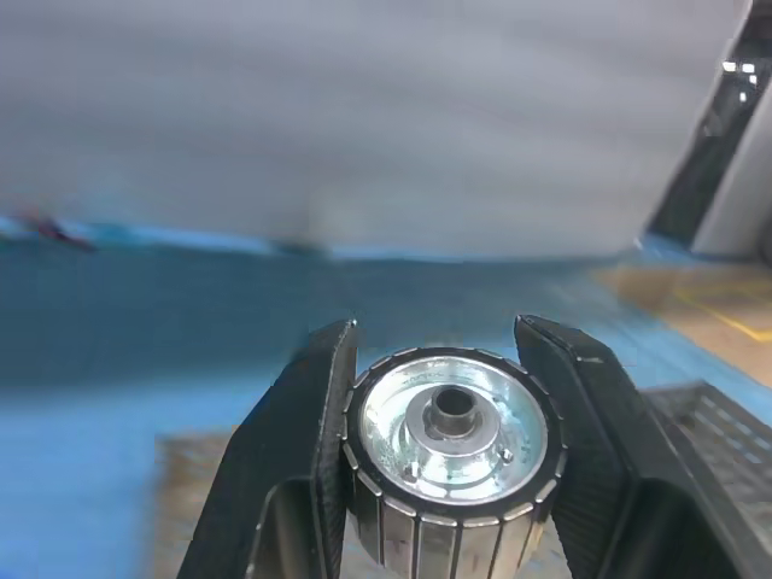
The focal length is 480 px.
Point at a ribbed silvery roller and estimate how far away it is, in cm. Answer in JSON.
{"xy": [454, 449], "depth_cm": 7.2}
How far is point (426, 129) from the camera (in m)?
0.54
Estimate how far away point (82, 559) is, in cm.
20.8
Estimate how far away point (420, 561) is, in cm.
7.1
